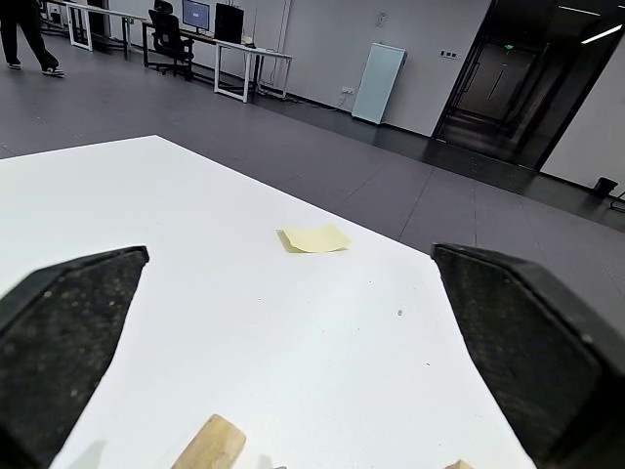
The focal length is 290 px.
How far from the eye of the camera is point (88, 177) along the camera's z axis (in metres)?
0.376

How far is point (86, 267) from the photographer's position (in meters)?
0.070

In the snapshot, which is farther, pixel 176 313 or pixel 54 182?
pixel 54 182

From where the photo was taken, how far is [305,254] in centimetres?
34.4

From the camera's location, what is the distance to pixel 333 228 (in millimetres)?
409

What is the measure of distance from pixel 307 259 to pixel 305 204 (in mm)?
145

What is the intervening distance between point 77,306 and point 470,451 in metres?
0.238

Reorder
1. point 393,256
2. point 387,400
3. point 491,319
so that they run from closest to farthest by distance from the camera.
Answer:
point 491,319 → point 387,400 → point 393,256

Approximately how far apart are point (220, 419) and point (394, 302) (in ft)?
0.652

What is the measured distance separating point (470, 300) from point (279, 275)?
9.25 inches

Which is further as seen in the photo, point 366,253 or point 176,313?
point 366,253

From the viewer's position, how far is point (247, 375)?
204mm

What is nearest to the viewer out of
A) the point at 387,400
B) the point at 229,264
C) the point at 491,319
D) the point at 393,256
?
the point at 491,319

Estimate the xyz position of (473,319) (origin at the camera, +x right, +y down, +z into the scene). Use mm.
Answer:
(44, 20, 77)

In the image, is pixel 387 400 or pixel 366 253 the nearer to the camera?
pixel 387 400

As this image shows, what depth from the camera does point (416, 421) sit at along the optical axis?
20.4 cm

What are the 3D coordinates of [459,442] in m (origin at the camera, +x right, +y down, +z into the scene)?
(0.104, 0.134, 0.198)

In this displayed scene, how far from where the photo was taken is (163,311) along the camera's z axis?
233mm

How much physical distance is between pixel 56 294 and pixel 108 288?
0.018m

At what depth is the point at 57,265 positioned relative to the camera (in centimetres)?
6.6

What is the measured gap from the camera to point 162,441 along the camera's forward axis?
161mm

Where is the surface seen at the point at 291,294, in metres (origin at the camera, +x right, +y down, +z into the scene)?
(-0.013, 0.050, 0.281)

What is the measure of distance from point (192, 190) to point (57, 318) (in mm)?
382
